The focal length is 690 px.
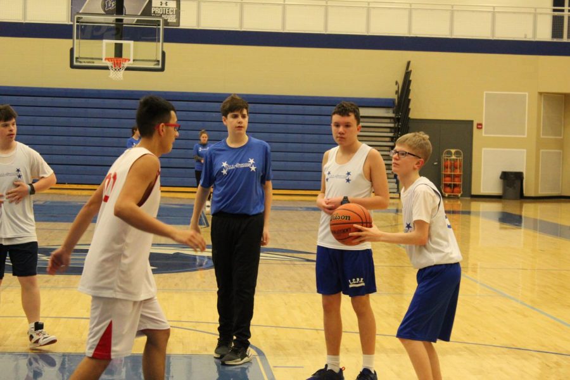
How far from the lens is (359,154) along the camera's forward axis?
4.57 m

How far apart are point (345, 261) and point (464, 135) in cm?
1821

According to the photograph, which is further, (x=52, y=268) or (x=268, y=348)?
(x=268, y=348)

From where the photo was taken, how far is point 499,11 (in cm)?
2117

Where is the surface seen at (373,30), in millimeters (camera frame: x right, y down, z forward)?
(2687, -4844, 20969)

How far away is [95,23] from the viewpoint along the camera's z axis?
13.6m

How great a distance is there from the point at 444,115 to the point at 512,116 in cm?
218

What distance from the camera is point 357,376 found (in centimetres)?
450

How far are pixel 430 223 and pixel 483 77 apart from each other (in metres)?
19.0

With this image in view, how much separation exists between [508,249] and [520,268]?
179cm

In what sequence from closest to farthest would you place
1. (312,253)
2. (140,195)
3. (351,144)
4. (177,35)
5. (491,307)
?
(140,195) → (351,144) → (491,307) → (312,253) → (177,35)

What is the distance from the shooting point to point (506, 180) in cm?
2155

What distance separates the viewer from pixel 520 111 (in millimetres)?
21766

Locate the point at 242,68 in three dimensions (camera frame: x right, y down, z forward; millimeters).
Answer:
(-1288, -3672, 20766)

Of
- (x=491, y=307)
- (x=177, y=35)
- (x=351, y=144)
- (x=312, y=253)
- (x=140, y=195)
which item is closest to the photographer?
(x=140, y=195)

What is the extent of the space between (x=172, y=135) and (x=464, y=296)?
468cm

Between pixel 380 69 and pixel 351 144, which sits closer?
pixel 351 144

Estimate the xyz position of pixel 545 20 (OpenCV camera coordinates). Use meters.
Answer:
(8.10, -5.27, 21.44)

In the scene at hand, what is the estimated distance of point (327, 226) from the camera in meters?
4.54

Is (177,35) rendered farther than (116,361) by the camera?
Yes

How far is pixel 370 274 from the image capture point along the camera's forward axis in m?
4.45

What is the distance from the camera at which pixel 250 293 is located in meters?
4.90

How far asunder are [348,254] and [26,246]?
239 centimetres
